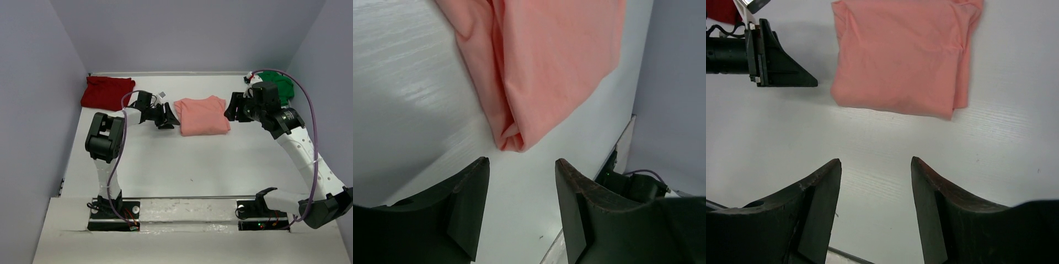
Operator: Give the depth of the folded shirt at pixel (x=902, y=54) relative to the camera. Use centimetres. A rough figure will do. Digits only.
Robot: 37
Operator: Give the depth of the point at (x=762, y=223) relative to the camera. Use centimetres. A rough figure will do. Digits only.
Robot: 5
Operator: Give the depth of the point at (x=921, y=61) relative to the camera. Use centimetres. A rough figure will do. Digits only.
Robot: 36
